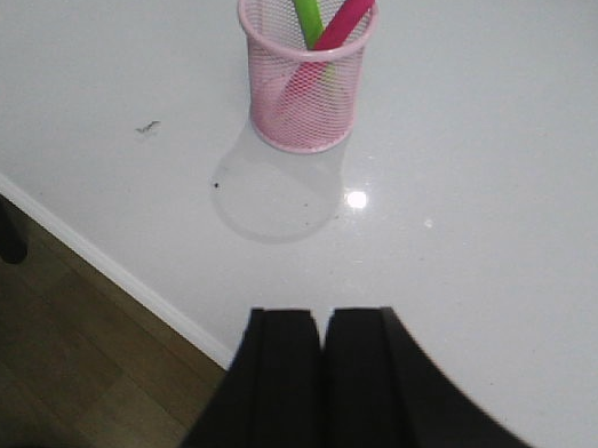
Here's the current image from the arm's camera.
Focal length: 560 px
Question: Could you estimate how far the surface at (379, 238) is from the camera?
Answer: 15.0 in

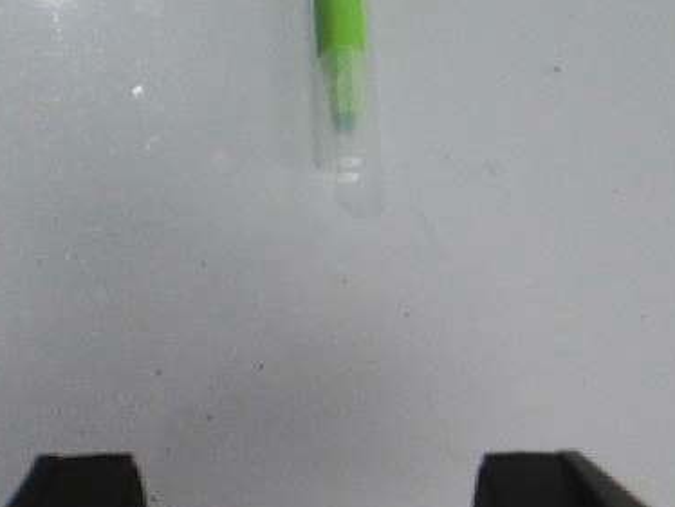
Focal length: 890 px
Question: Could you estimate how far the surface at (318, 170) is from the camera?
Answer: 11.2 in

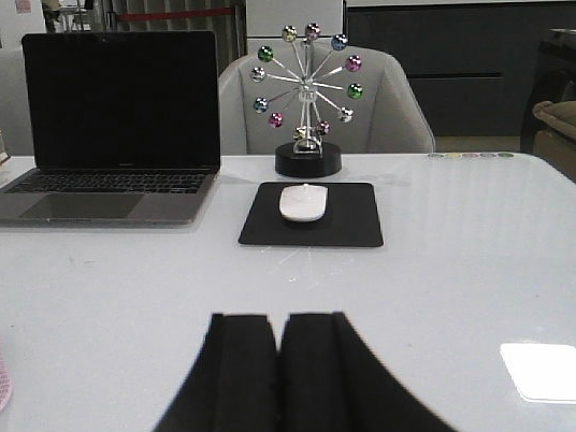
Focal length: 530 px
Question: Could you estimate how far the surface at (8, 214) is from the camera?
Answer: 25.8 in

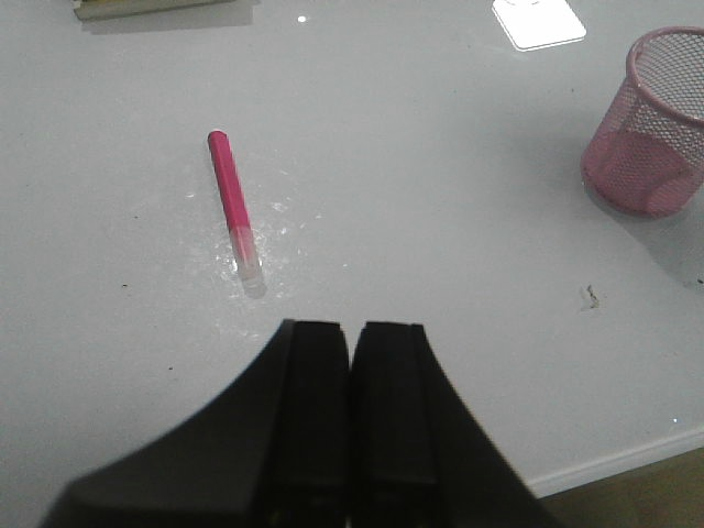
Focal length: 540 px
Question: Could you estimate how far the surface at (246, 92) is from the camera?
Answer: 18.1 in

